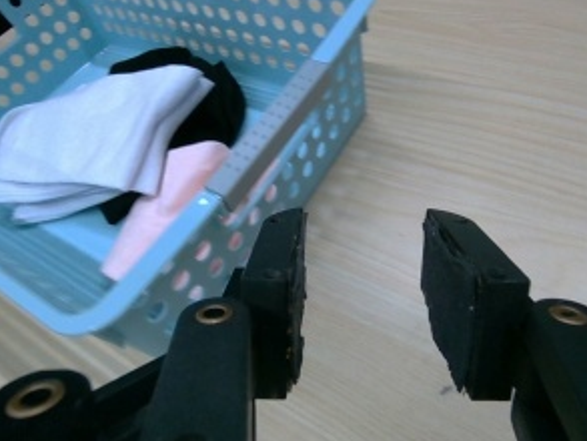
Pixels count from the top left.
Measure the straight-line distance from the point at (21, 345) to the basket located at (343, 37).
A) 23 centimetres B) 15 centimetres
A)
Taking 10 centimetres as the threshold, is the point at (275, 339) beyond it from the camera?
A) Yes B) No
B)
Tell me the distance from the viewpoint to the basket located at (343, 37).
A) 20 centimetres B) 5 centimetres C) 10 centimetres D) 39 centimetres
A)
